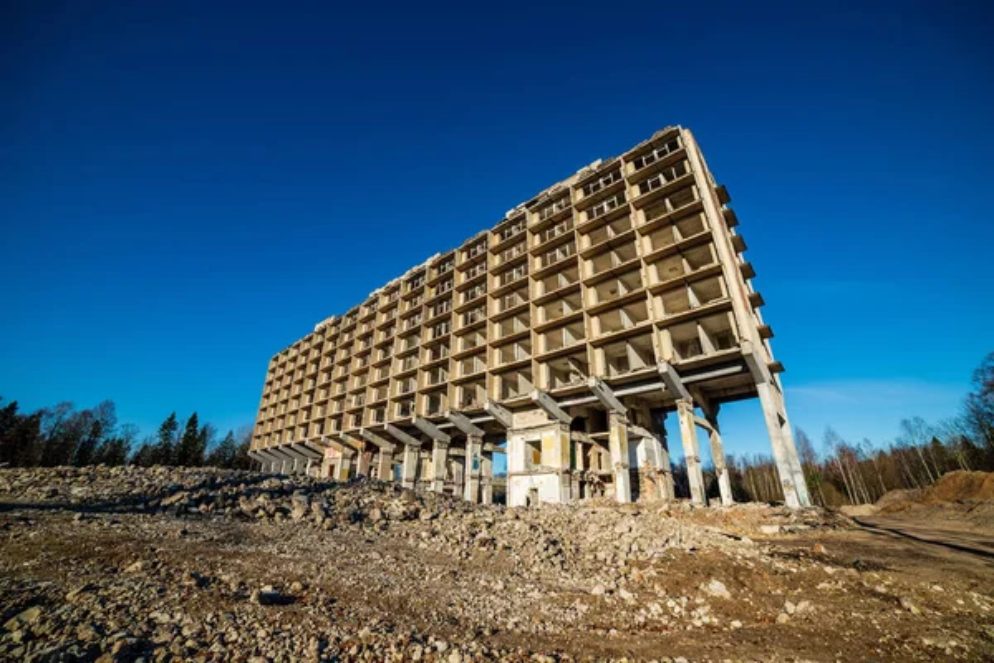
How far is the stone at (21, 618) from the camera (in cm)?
395.5
